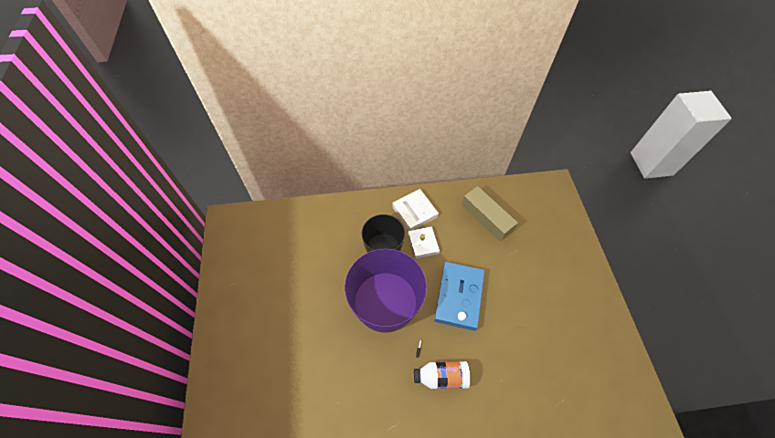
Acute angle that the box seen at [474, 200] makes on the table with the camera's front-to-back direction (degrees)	39
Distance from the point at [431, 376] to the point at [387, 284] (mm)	252
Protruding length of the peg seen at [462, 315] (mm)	12
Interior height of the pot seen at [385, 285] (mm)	109
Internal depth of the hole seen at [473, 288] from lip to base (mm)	7
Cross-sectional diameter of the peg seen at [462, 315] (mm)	17
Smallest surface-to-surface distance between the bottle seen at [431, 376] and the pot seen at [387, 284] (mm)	93
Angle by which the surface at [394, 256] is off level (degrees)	83
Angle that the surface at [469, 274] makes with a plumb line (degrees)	90
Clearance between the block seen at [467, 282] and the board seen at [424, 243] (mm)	37
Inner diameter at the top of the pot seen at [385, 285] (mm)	182
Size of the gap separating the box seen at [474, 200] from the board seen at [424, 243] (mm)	120
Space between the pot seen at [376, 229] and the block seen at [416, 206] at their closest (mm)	40
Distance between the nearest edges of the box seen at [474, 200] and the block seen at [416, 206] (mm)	81
